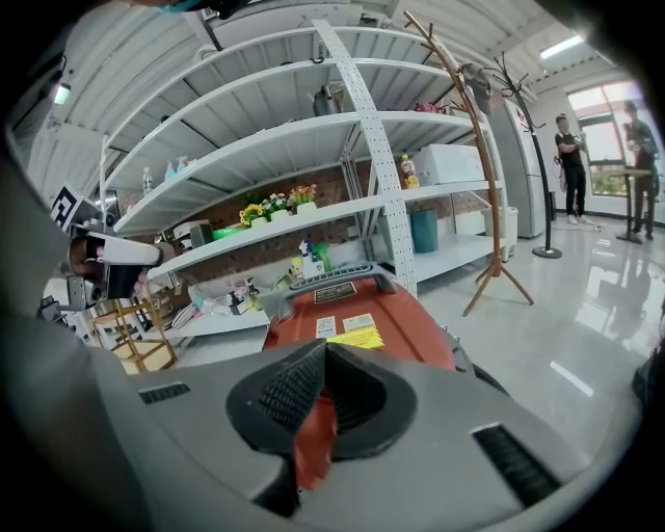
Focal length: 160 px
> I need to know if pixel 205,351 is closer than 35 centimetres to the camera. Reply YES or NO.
NO
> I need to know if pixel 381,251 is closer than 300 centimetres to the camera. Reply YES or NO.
YES
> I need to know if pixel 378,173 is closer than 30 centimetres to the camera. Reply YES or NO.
NO
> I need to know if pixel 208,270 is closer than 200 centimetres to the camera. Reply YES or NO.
YES
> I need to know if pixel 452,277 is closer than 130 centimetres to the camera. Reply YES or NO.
YES
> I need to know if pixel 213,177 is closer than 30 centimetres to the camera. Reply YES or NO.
NO
